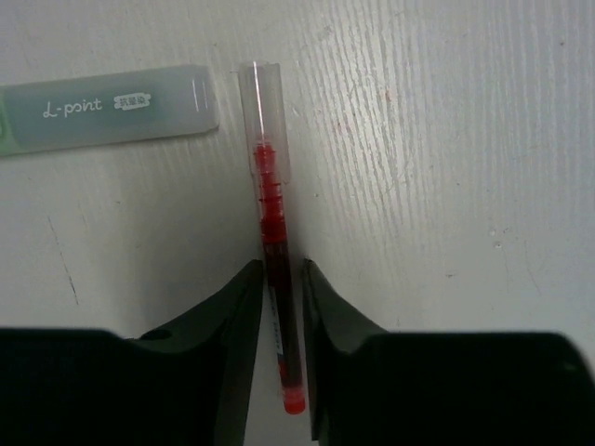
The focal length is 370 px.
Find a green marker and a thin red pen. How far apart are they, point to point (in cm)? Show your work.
Green marker: at (107, 118), depth ≈ 13.2 cm
Thin red pen: at (270, 200), depth ≈ 14.1 cm
Gap across the image ≈ 6.6 cm
Depth gap = 14.1 - 13.2 = 0.9 cm
Total distance = √(gap across the image² + depth gap²) = √(6.6² + 0.9²) = 6.7 cm
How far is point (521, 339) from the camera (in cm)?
3.4
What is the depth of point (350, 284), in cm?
15.1
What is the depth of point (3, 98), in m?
0.131
